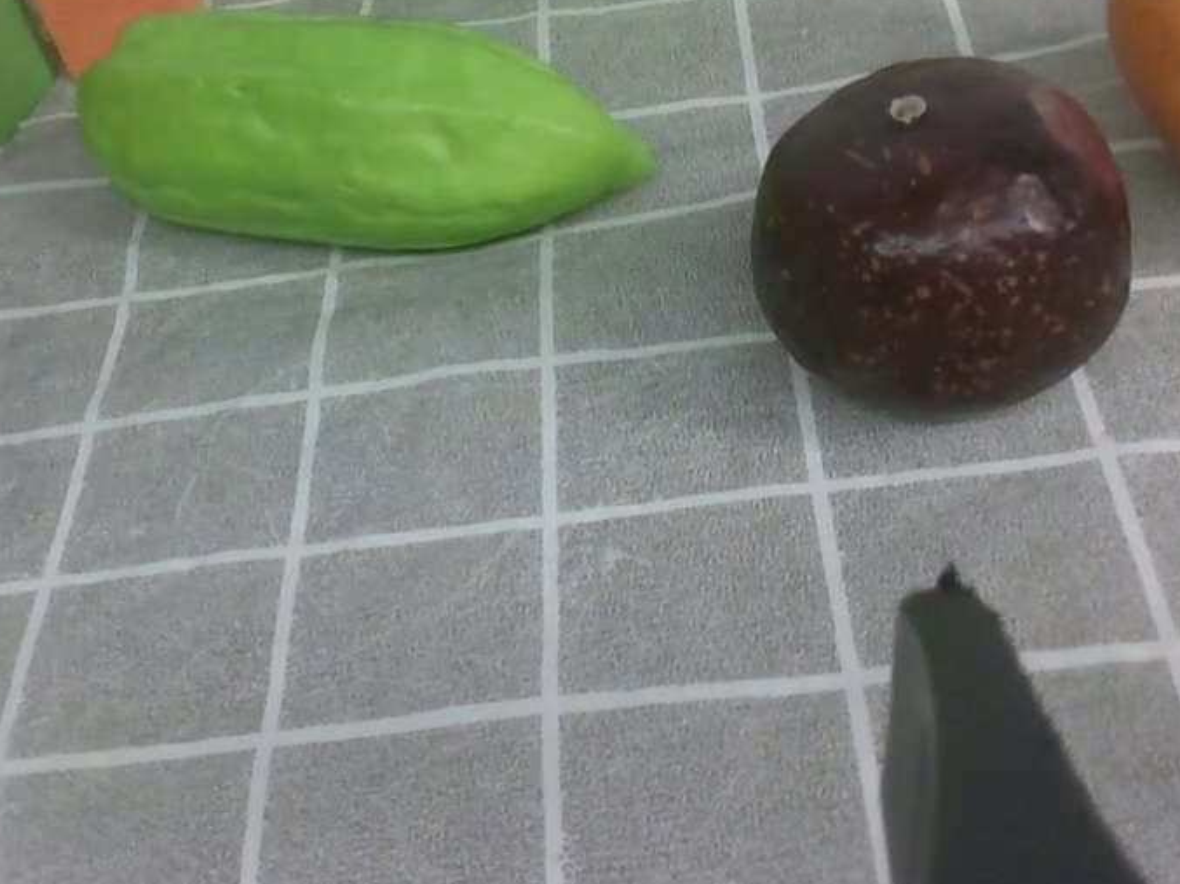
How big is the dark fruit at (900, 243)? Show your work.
Physical size ≈ 6.2 cm
Edges: (752, 268), (1128, 205)
Size in pixels = √((1128 - 752)² + (268 - 205)²) = 381 px
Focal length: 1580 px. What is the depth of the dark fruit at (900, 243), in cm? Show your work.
Depth = focal length × physical size / size in pixels = 1580 × 6.2 / 381 = 25.7 cm
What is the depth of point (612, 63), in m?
0.38
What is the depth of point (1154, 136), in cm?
32.4
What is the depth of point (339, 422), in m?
0.31
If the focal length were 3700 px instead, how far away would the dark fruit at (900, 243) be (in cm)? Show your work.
Depth = focal length × physical size / size in pixels = 3700 × 6.2 / 381 = 60.2 cm
